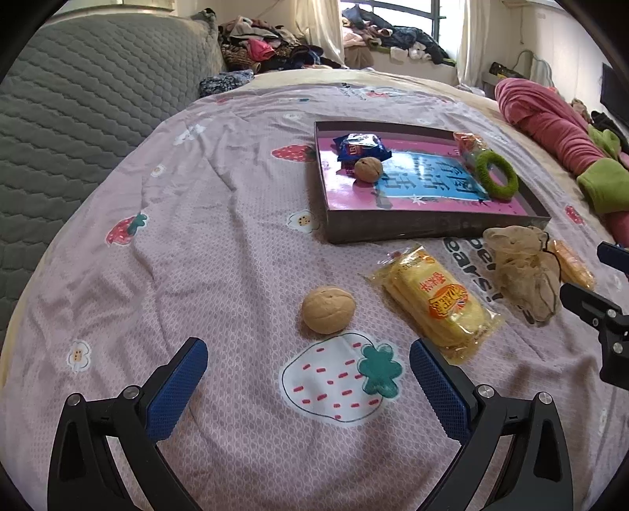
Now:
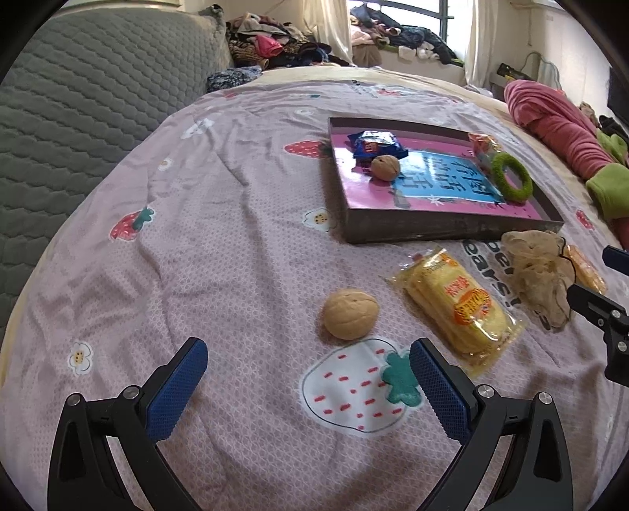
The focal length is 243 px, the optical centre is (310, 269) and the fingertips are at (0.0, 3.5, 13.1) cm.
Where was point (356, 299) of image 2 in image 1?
[332, 295]
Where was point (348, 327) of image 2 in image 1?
[325, 322]
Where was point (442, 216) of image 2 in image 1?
[423, 215]
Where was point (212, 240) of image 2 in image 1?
[202, 243]
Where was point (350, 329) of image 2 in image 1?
[326, 324]
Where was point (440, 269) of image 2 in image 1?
[416, 266]
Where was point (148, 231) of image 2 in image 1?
[142, 236]
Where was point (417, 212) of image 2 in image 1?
[398, 212]
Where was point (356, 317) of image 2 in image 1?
[331, 311]
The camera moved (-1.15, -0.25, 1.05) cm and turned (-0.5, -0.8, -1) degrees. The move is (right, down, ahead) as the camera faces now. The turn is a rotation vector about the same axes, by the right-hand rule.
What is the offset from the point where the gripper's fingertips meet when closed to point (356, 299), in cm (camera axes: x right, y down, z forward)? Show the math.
Match in image 1: (332, 295)
Lens distortion: small
Without the rotation = (332, 295) rotated by (0.5, 0.8, 1) degrees = (335, 293)
Disparity in x = 335 - 356 = -21 px
Pixels from centre = 335 - 310 = 25 px
Depth = (focal length × move right - pixels from centre × move ahead) / disparity = (243 × (-1.15) - 25 × 1.05) / (-21) = (-279.45 - 26.25) / (-21) = -305.7 / (-21) = 14.6 cm
Right of the camera = (x - centre x) × depth / focal length = (356 - 310) × 14.6 / 243 = 2.8 cm
Down from the camera = (y - centre y) × depth / focal length = (299 - 269) × 14.6 / 243 = 1.8 cm
Offset = (right, down, depth) - fingertips = (2.8, 1.8, 14.6) - (0.0, 3.5, 13.1) = (2.8, -1.7, 1.5) cm
Is that point where the fingertips would close? no
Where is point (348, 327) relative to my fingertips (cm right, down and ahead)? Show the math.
Match in image 1: (325, 322)
Lens distortion: small
Without the rotation = (325, 322) rotated by (0.5, 0.8, 1) degrees = (327, 320)
Disparity in x = 327 - 348 = -21 px
Pixels from centre = 327 - 310 = 17 px
Depth = (focal length × move right - pixels from centre × move ahead) / disparity = (243 × (-1.15) - 17 × 1.05) / (-21) = (-279.45 - 17.85) / (-21) = -297.3 / (-21) = 14.2 cm
Right of the camera ≈ 2.3 cm
Down from the camera ≈ 3.5 cm
Offset = (right, down, depth) - fingertips = (2.3, 3.5, 14.2) - (0.0, 3.5, 13.1) = (2.3, 0.0, 1.1) cm
Is that point where the fingertips would close? maybe
